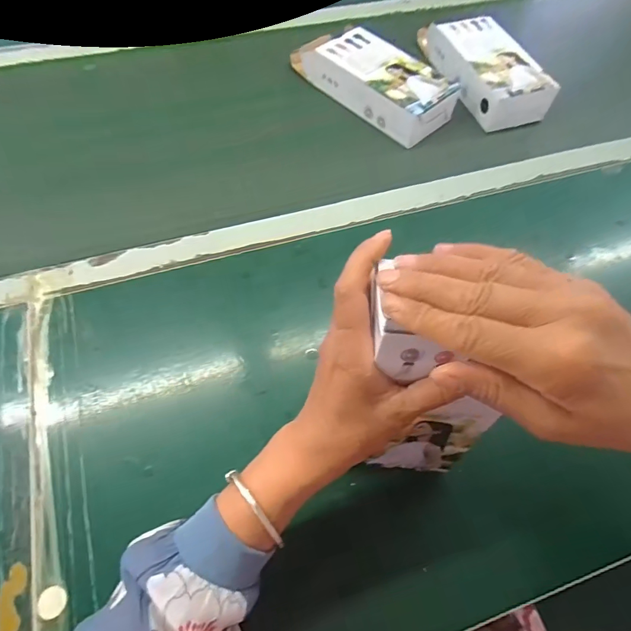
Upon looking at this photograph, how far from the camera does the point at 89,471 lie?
0.356 metres

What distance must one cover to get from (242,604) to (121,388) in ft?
0.740

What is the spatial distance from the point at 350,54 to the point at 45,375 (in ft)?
1.842

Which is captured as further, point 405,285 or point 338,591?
point 338,591

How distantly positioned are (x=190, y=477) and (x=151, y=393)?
0.087 meters

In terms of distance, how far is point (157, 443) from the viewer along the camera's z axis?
370mm

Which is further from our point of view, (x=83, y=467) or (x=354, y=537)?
(x=354, y=537)

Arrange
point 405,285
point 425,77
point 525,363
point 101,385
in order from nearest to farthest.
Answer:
point 525,363, point 405,285, point 101,385, point 425,77

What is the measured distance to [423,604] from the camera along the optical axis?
0.457 metres

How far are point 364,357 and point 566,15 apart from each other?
1.142 meters

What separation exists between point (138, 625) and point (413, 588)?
34.2 cm

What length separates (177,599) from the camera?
0.232m

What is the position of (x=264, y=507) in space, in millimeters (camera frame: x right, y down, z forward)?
(-31, 117, 248)

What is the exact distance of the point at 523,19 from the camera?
3.255ft

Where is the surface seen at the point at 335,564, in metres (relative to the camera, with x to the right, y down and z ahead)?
(0.023, 0.292, 0.478)

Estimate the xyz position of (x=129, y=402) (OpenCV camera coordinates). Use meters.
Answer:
(-0.175, 0.082, 0.383)

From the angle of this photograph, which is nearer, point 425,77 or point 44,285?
point 44,285

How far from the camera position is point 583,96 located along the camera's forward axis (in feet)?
3.299

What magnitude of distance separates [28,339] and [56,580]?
219 millimetres

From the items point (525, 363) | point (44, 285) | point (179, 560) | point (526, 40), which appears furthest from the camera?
point (526, 40)

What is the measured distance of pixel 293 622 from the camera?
0.445 m

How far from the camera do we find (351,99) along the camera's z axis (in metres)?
0.589

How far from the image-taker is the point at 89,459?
1.184 ft
